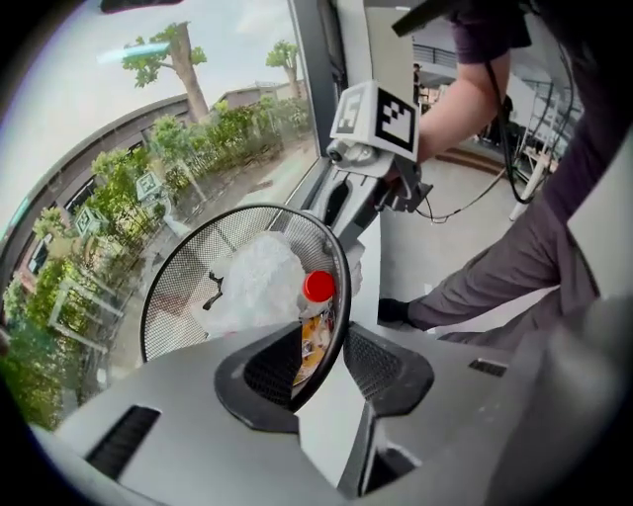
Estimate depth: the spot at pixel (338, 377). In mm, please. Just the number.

248

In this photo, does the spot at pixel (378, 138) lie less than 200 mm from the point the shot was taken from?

yep

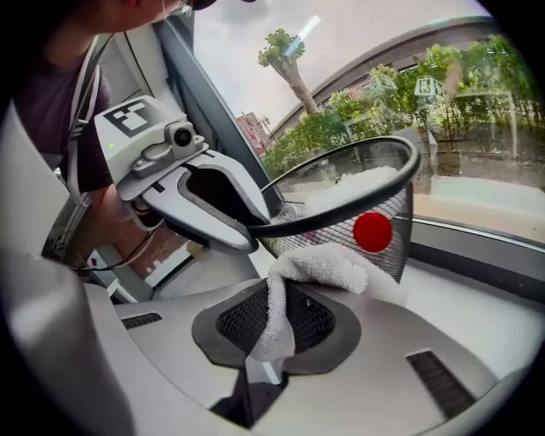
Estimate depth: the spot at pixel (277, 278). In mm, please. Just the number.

97

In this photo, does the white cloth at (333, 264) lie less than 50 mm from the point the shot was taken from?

nope

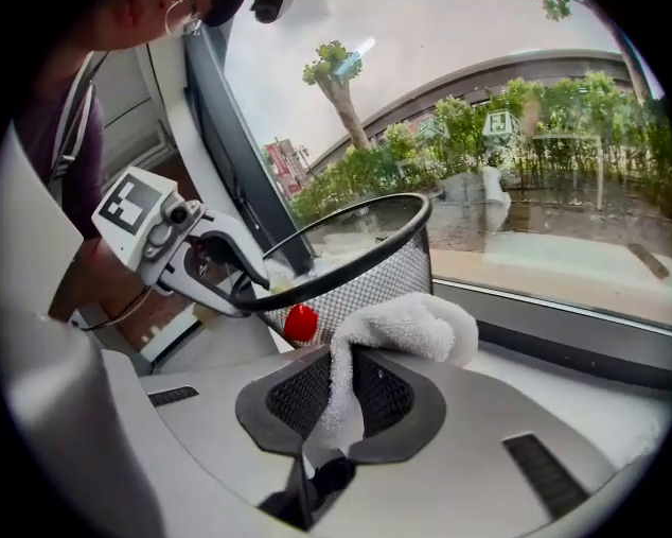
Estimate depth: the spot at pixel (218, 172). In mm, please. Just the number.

1062

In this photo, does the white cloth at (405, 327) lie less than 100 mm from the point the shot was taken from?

yep

